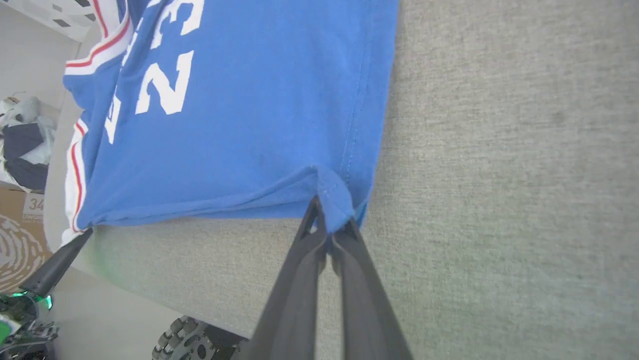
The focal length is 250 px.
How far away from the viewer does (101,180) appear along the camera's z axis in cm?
24.4

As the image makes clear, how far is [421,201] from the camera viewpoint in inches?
4.48

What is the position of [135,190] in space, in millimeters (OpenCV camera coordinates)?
(-162, 11, 212)

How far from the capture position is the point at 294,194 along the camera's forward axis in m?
0.140

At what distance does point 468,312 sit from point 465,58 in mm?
111

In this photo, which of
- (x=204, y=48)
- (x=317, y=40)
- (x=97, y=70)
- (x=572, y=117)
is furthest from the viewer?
(x=97, y=70)

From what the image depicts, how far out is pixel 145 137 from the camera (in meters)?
0.222

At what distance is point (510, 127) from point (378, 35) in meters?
0.078

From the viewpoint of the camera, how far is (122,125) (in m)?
0.246

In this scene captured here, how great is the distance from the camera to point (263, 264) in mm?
164

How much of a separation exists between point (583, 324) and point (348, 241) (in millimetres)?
92

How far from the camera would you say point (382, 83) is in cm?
12.5

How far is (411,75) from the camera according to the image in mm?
121

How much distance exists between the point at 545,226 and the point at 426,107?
6.8 cm

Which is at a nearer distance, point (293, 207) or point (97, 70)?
point (293, 207)

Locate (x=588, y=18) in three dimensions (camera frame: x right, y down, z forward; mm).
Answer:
(105, -63, 90)

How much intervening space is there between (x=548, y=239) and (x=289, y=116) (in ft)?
0.445

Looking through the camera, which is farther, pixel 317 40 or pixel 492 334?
pixel 317 40

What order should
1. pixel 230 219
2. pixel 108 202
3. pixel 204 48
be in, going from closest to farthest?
pixel 230 219
pixel 204 48
pixel 108 202

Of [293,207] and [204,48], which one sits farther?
[204,48]

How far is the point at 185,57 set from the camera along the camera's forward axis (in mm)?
209

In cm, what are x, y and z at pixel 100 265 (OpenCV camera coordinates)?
(-25.5, 10.1, 27.6)

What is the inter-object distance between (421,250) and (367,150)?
53mm
